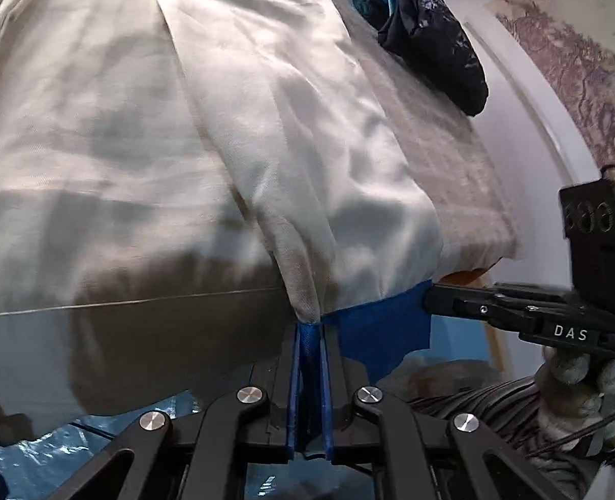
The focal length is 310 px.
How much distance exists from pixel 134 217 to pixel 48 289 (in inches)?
1.69

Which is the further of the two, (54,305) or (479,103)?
(479,103)

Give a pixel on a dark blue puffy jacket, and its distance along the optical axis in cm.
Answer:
(437, 39), 37.3 cm

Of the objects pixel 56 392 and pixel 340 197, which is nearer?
pixel 56 392

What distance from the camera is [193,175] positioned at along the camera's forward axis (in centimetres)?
13.0

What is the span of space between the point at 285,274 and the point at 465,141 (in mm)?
470

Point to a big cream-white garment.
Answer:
(112, 147)

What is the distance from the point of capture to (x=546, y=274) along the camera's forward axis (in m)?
0.892

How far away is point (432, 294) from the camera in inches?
7.70

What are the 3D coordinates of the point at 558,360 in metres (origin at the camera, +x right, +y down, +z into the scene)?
(0.162, 0.070, 0.144)

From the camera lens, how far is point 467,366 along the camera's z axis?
0.643m

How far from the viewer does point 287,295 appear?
0.457 ft

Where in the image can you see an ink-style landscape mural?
(611, 85)

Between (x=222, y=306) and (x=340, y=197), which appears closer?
(x=222, y=306)

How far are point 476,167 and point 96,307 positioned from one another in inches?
20.42

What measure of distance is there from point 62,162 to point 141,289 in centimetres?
6.2

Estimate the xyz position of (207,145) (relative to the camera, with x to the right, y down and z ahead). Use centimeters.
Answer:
(-4.9, -5.1, 14.1)

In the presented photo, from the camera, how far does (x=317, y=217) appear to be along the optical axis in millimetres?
149

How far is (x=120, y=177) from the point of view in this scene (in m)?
0.107

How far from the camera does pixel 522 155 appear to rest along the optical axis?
3.048 feet
